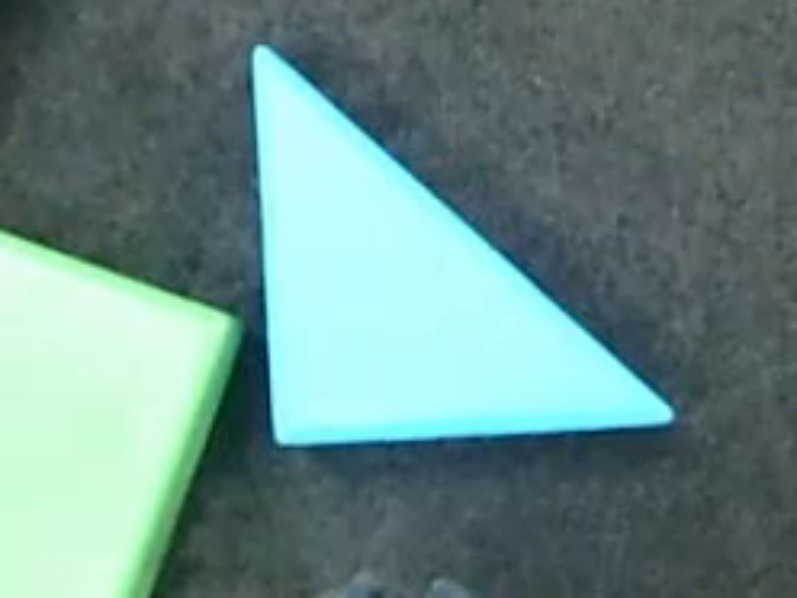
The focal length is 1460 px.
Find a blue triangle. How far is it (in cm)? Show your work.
Position in the image: (406, 329)
Endpoints: (279, 440), (468, 230)
Apparent size = sqrt((468 - 279)^2 + (440 - 230)^2) = 283 px
Physical size: about 2.5 cm
Distance from the camera = focal length * physical size / apparent size = 1460 * 2.5 / 283 = 12.9 cm
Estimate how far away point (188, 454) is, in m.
0.132
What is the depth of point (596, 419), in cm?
12.8
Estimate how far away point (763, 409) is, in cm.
13.6
